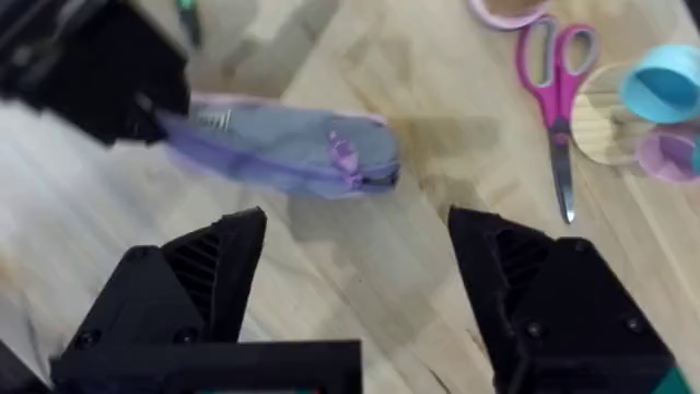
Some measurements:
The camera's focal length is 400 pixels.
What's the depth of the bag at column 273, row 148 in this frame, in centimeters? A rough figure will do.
30

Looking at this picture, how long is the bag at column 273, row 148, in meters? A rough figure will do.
0.18

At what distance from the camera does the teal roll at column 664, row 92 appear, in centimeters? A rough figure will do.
32

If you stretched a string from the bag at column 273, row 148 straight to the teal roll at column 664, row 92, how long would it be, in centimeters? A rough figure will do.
32

